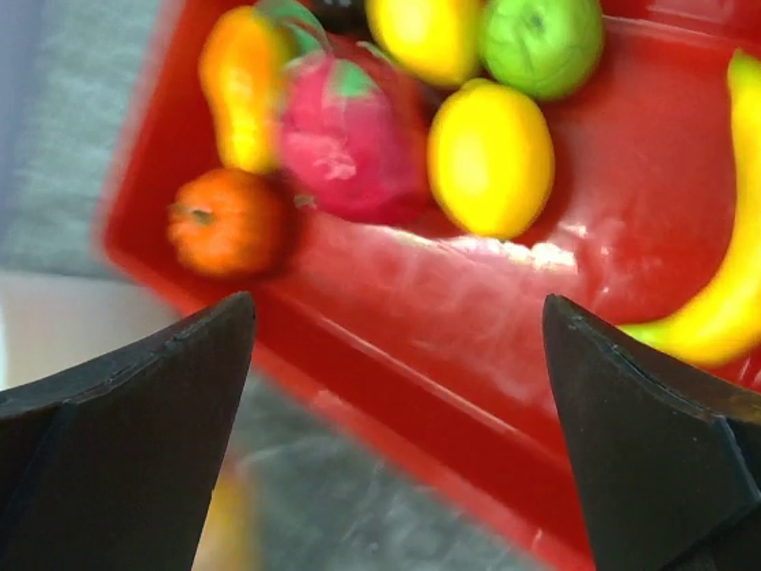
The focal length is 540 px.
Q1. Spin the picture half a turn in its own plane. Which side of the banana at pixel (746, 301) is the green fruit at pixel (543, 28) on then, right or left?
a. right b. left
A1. a

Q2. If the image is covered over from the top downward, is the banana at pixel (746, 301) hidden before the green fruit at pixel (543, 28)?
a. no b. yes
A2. a

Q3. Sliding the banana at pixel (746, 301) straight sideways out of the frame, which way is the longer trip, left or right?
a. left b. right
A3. a

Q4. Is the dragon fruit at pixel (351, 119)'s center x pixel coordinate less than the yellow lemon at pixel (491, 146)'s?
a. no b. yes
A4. b

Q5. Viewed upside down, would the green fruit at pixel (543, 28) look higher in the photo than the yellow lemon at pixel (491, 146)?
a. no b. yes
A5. a

